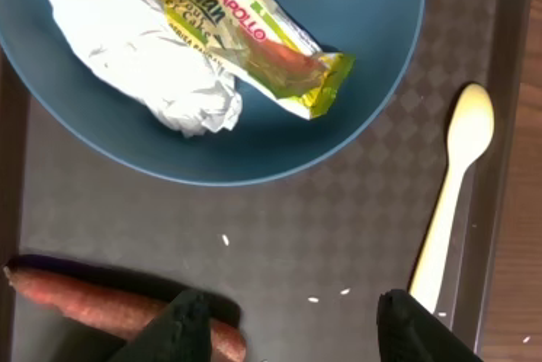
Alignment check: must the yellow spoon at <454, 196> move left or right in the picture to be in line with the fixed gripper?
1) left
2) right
1) left
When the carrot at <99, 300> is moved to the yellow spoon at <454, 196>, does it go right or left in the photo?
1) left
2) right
2) right
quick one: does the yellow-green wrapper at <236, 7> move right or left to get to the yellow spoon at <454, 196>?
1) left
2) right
2) right
